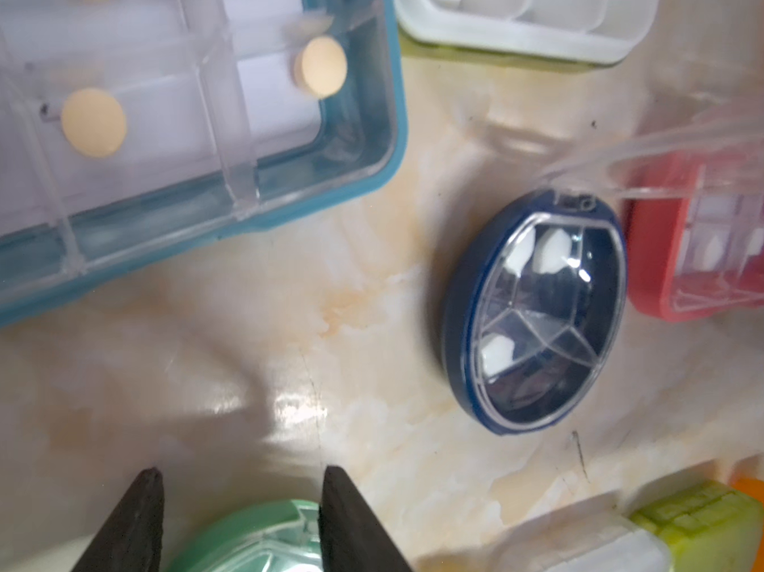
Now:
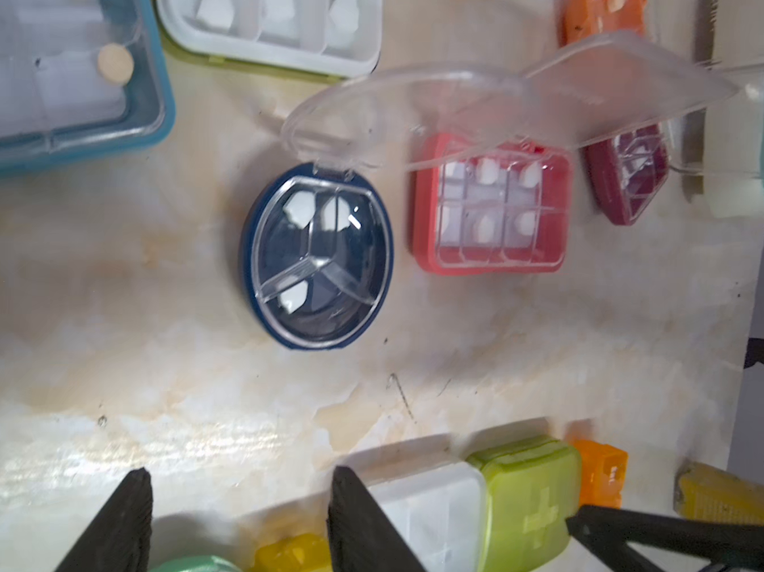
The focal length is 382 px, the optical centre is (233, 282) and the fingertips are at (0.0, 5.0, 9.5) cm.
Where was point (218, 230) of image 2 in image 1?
[410, 281]
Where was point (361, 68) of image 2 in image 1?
[622, 50]
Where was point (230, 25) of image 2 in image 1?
out of view
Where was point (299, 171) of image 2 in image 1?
[537, 204]
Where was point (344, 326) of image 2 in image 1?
[558, 397]
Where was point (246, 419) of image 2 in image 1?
[419, 502]
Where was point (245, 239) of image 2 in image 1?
[456, 296]
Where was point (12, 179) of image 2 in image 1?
[189, 251]
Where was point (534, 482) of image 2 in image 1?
[721, 549]
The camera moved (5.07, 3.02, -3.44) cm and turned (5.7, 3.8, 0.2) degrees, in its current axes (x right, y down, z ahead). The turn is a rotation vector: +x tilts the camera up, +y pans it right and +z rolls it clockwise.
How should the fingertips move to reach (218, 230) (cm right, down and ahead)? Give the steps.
Same point in image 1: (410, 281)
Lens distortion: small
Without the rotation = (410, 281) rotated by (-5.7, -3.8, -0.2) degrees = (381, 318)
Disparity in x = 381 - 218 = 163 px
Pixels from centre = 381 - 233 = 148 px
Depth = (focal length * move right - pixels from centre * move ahead) / disparity = (382 * 5.07 - 148 * (-3.44)) / 163 = (1936.74 - (-509.12)) / 163 = 2445.86 / 163 = 15.0 cm
Right of the camera = (x - centre x) * depth / focal length = (218 - 233) * 15.0 / 382 = -0.6 cm
Down from the camera = (y - centre y) * depth / focal length = (230 - 282) * 15.0 / 382 = -2.0 cm
From the fingertips = (right, down, depth) - fingertips = (-0.6, -2.0, 15.0) - (0.0, 5.0, 9.5) = (-0.6, -7.0, 5.5) cm
Would closing now pinch that exact spot? no
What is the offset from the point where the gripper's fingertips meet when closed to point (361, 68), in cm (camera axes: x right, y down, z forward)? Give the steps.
Same point in image 1: (622, 50)
Lens distortion: small
Without the rotation = (622, 50) rotated by (-5.7, -3.8, -0.2) degrees = (555, 110)
Disparity in x = 555 - 361 = 194 px
Pixels from centre = 555 - 233 = 322 px
Depth = (focal length * move right - pixels from centre * move ahead) / disparity = (382 * 5.07 - 322 * (-3.44)) / 194 = (1936.74 - (-1107.68)) / 194 = 3044.42 / 194 = 15.7 cm
Right of the camera ≈ 5.3 cm
Down from the camera ≈ -8.2 cm
From the fingertips = (right, down, depth) - fingertips = (5.3, -8.2, 15.7) - (0.0, 5.0, 9.5) = (5.3, -13.2, 6.2) cm
Would closing now pinch that exact spot? no
